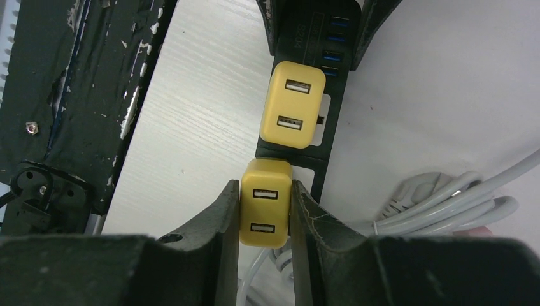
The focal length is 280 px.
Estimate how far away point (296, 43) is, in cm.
17.5
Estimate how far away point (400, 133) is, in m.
0.212
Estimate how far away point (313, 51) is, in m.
0.175
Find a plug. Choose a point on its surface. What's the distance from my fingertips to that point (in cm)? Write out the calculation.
Where the fingertips would meet: at (265, 185), depth ≈ 15.0 cm
Plug: at (265, 213), depth ≈ 13.4 cm
Forward = object depth - fingertip depth = 13.4 - 15.0 = -1.6 cm
Right of the fingertips ≈ 0.0 cm
Down from the fingertips ≈ 1.2 cm
Straight-line distance = sqrt(forward^2 + right^2 + down^2) = sqrt((-1.6)^2 + 0.0^2 + 1.2^2) = 2.0 cm
